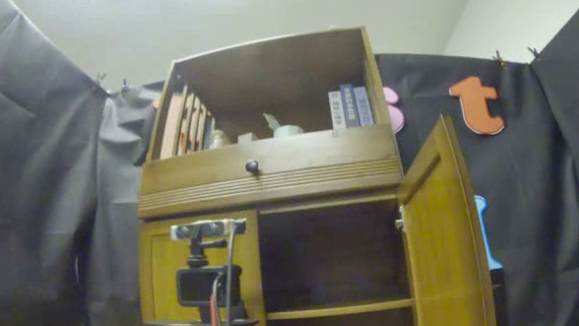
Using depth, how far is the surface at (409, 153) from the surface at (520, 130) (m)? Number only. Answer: 0.454
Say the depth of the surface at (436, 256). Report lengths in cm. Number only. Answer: 33.8
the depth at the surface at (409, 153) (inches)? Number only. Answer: 40.9
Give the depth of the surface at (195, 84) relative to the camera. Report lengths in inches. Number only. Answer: 41.4
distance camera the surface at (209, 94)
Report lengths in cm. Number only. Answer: 111.1
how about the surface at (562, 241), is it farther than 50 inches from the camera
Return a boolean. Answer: false
